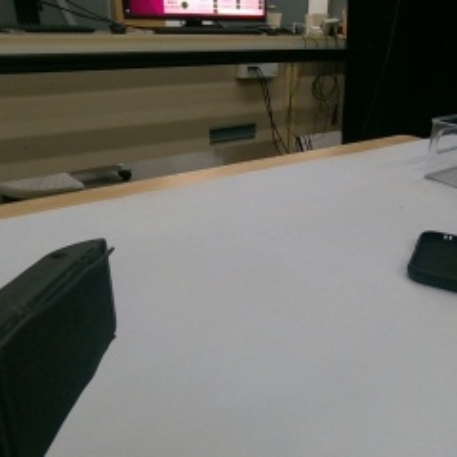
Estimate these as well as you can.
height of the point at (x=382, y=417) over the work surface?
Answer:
0.0 cm.
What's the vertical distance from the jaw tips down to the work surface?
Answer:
11.6 cm.
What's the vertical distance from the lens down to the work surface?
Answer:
17.3 cm.
